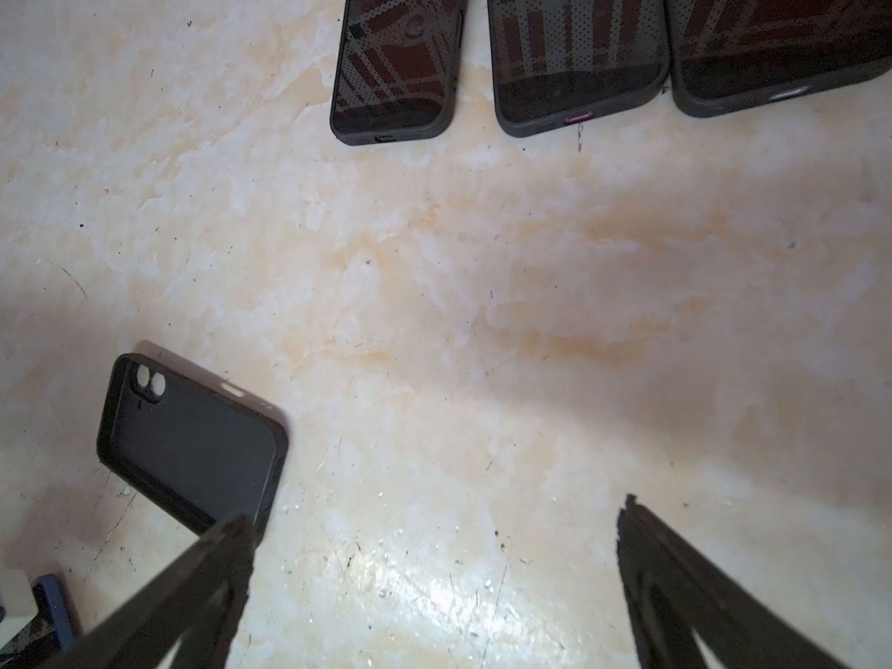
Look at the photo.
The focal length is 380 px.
With respect to the slim phone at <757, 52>, does the black phone case at <151, 426> appear down or up in the frame?

Down

Horizontally in the photo, is the path from the slim phone to the black phone case at <151, 426> to the right or to the left?

Left

To get the slim phone over to the black phone case at <151, 426>, would it have to move closer to the camera or farther from the camera?

Farther

